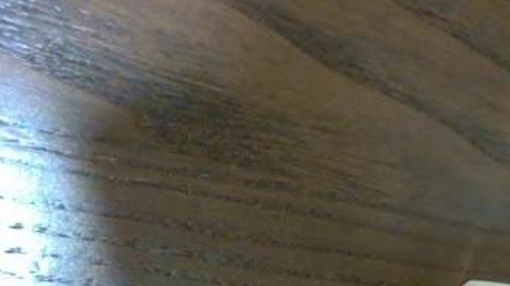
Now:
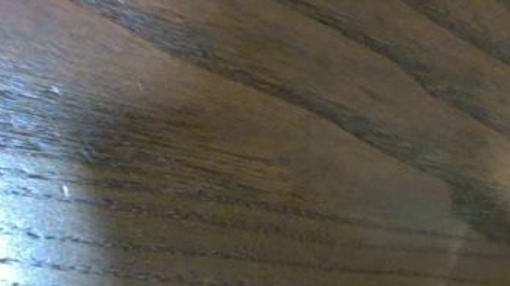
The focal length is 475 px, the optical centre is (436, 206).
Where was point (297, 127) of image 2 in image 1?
[422, 134]
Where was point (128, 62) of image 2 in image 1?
[286, 70]
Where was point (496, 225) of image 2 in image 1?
out of view
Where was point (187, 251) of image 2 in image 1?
[316, 247]
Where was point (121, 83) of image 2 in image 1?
[278, 90]
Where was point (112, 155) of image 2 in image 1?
[264, 156]
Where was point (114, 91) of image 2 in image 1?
[271, 97]
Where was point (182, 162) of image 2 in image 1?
[321, 164]
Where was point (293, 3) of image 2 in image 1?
[431, 17]
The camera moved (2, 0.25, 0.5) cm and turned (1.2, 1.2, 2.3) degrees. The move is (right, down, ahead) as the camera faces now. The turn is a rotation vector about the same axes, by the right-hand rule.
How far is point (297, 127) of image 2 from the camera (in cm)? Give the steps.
Match in image 1: (422, 134)
Lens distortion: small
Corrected for the turn = (422, 134) rotated by (-1.2, -1.2, -2.3) degrees = (409, 145)
Parallax in x = 409 − 297 = 112 px
Pixels from centre = 409 − 436 = -27 px
Depth = (focal length × move right − pixels from centre × move ahead) / parallax = (475 × 2 − (-27) × 0.5) / 112 = (950 − (-13.5)) / 112 = 963.5 / 112 = 8.6 cm
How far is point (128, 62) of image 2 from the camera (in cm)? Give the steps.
Match in image 1: (286, 70)
Lens distortion: small
Corrected for the turn = (286, 70) rotated by (-1.2, -1.2, -2.3) degrees = (271, 86)
Parallax in x = 271 − 128 = 143 px
Pixels from centre = 271 − 436 = -165 px
Depth = (focal length × move right − pixels from centre × move ahead) / parallax = (475 × 2 − (-165) × 0.5) / 143 = (950 − (-82.5)) / 143 = 1032.5 / 143 = 7.2 cm
